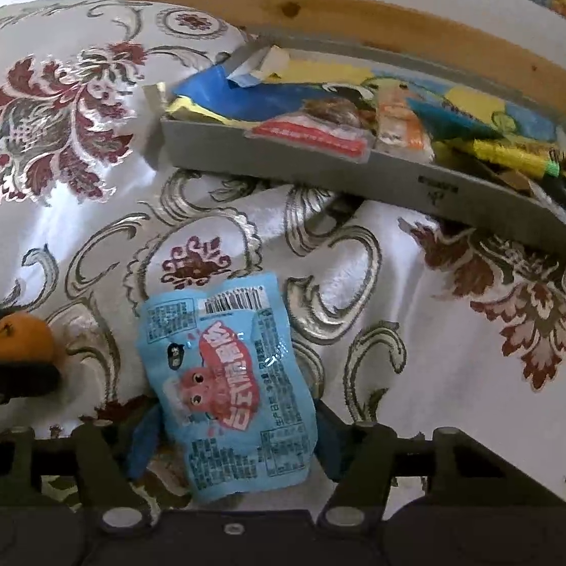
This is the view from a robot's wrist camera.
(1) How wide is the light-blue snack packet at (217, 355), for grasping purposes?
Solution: 5.1 centimeters
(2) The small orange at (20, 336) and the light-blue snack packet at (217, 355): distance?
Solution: 9.4 centimeters
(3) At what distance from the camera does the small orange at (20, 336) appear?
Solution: 15.5 centimeters
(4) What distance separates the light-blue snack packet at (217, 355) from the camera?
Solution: 13.7 centimeters
